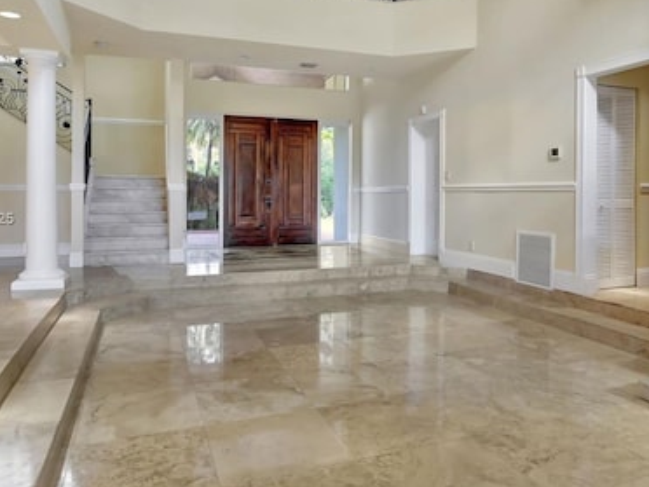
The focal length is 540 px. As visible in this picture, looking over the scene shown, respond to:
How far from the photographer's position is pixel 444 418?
300cm

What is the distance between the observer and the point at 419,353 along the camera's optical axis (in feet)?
13.7

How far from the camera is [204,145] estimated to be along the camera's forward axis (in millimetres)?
9494

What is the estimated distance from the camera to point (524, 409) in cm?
311

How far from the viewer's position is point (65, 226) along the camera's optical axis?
786 cm

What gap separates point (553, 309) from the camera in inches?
200

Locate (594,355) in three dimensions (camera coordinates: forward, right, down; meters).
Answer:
(4.14, 2.12, 0.87)

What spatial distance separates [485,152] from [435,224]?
1982 millimetres

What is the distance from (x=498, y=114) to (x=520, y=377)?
3647mm

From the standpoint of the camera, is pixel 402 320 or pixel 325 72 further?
pixel 325 72

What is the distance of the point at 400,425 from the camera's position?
2.92 meters

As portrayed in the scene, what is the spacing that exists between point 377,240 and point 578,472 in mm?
7081

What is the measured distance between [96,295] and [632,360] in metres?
4.90

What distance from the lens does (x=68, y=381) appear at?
3.24 m

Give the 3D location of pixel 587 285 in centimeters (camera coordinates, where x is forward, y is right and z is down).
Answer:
(515, 258, 41)

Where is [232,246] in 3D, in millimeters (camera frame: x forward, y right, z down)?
(9607, -1607, 50)

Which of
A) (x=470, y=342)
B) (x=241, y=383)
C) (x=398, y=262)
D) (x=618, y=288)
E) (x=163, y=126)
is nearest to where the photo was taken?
(x=241, y=383)

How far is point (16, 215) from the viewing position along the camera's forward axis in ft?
25.1

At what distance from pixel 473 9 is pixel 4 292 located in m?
5.99

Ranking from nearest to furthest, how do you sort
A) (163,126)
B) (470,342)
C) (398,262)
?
(470,342)
(398,262)
(163,126)

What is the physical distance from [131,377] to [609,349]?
364cm

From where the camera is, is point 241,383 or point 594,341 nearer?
point 241,383

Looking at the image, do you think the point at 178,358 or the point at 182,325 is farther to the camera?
the point at 182,325
